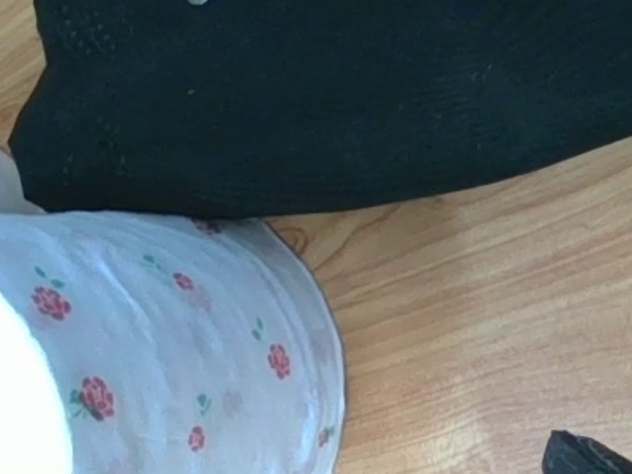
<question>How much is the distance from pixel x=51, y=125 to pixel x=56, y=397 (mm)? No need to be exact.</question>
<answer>113 millimeters</answer>
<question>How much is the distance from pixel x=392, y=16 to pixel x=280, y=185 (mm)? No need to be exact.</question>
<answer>52 millimeters</answer>
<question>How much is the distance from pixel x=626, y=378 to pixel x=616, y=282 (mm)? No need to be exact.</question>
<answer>24 millimeters</answer>
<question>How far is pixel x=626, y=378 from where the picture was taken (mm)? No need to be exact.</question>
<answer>251 millimeters</answer>
